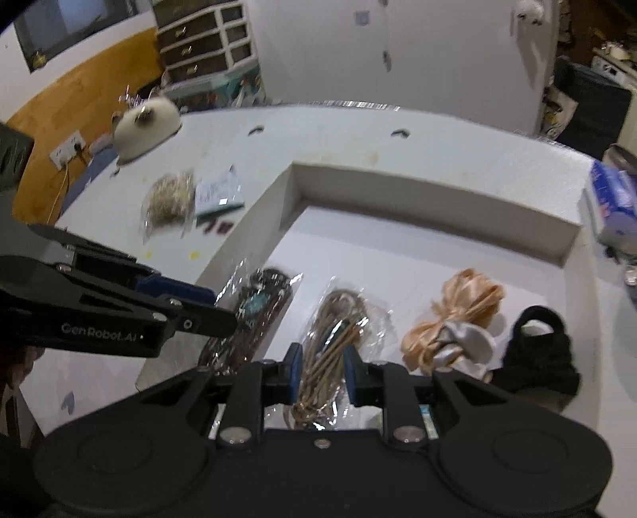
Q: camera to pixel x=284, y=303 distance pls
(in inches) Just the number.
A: 10
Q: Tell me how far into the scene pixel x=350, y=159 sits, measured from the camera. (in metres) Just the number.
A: 0.38
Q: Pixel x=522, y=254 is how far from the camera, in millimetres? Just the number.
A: 250
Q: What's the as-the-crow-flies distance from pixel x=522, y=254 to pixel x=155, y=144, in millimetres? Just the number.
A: 703
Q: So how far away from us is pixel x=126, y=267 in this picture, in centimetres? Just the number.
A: 16
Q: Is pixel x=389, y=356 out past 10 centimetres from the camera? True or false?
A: True.
